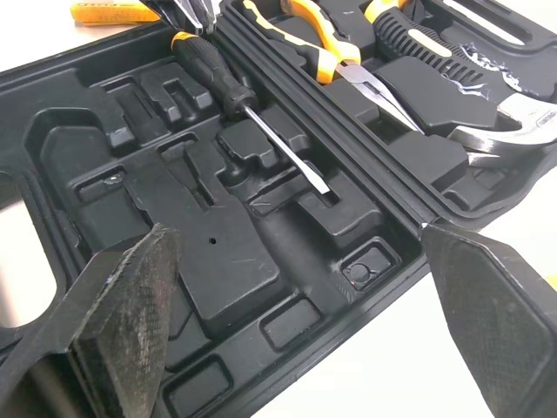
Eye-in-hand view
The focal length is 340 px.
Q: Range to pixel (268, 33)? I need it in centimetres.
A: Approx. 23.3 cm
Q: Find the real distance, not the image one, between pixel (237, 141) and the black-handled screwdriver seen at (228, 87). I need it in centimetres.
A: Approx. 4.2 cm
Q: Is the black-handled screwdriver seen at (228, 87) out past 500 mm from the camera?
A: Nope
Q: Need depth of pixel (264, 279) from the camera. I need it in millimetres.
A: Approx. 151 mm
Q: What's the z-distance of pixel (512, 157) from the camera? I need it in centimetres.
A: Approx. 19.4 cm
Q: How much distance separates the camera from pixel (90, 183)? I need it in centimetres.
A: Approx. 18.9 cm
